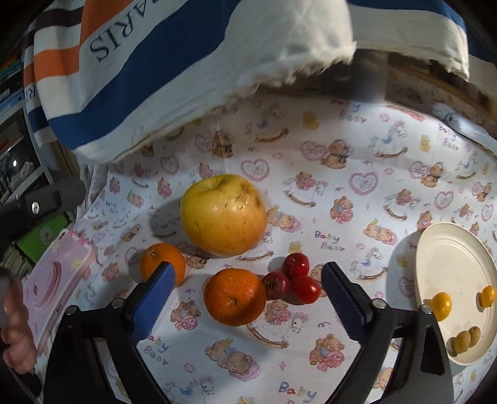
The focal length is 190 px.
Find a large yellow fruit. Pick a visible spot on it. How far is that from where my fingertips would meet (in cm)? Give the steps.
Where the fingertips would meet: pixel (250, 262), depth ~ 12.9 cm
Large yellow fruit: pixel (223, 211), depth ~ 16.4 cm
Forward = object depth - fingertip depth = 16.4 - 12.9 = 3.5 cm
Right of the fingertips ~ -2.3 cm
Down from the fingertips ~ -3.5 cm
Distance = sqrt(forward**2 + right**2 + down**2) = sqrt(3.5**2 + (-2.3)**2 + (-3.5)**2) = 5.5 cm
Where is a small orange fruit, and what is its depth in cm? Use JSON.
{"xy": [235, 293], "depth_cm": 13.1}
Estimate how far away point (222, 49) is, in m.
0.091
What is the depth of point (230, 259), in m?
0.202
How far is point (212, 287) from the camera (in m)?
0.136
